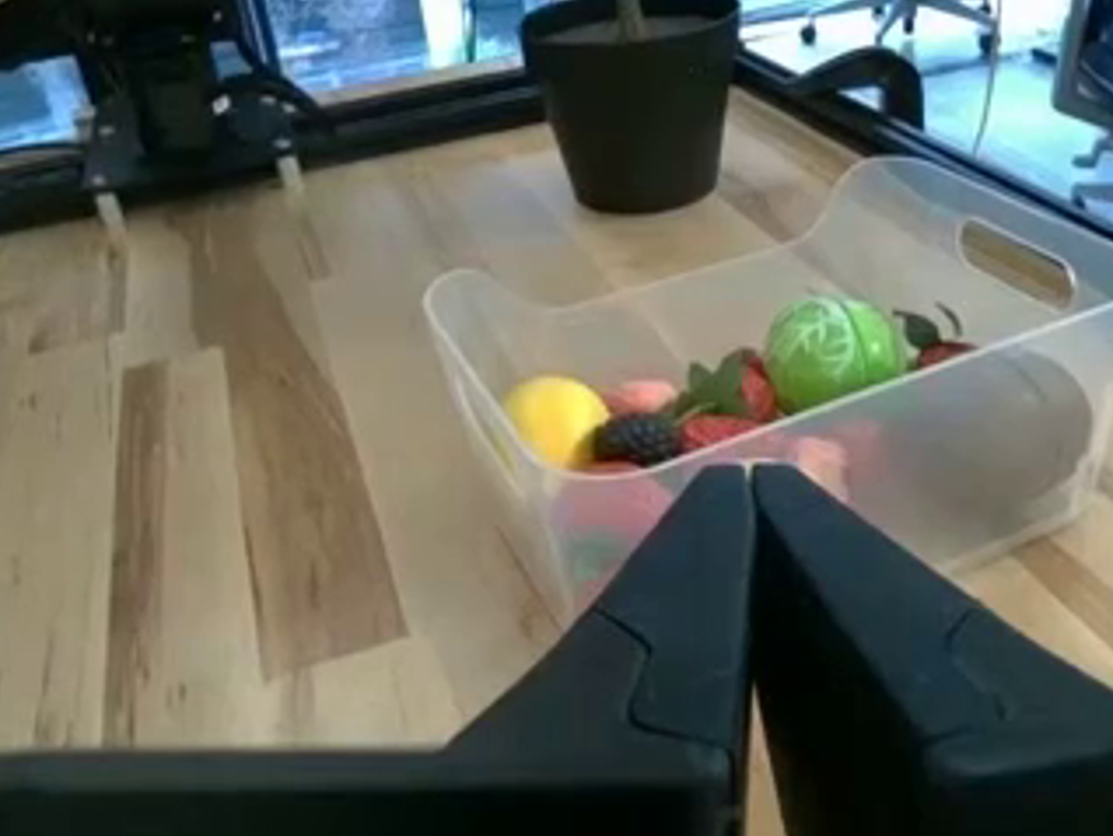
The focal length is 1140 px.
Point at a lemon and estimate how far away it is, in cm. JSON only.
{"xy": [554, 407], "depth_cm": 37.4}
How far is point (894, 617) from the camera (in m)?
0.073
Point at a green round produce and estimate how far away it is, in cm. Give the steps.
Location: (834, 355)
Opposite edges: (766, 368), (892, 324)
Size in the image = √((892 − 766)² + (368 − 324)²) = 133 px
Actual size ≈ 4.6 cm
Distance from the camera = focal length × actual size / size in the image = 1140 × 4.6 / 133 = 39.4 cm
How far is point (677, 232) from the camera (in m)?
0.595
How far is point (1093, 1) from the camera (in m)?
1.927
